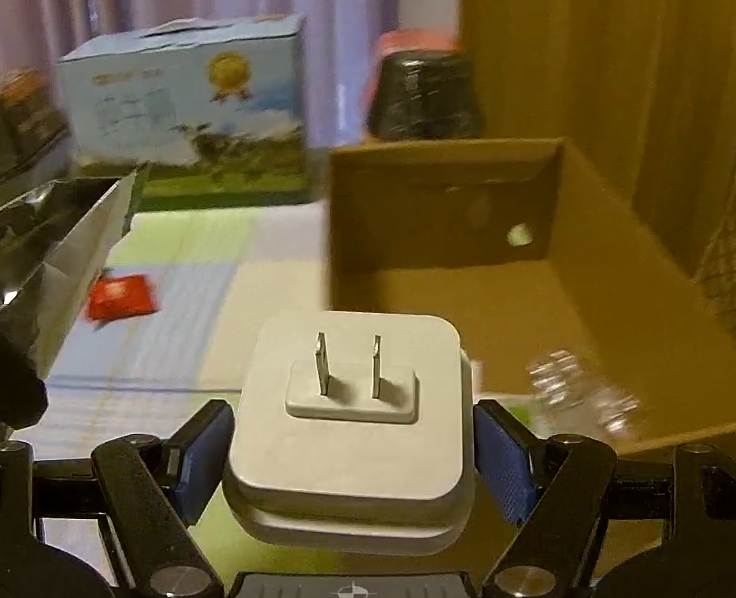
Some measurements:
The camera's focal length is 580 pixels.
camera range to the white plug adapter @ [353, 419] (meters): 0.127
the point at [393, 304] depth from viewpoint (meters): 0.528
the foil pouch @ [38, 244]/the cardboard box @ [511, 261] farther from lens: cardboard box
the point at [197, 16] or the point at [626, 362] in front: point at [626, 362]
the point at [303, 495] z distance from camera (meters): 0.115
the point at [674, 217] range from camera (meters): 0.909
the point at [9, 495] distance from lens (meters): 0.069
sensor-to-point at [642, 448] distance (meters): 0.228
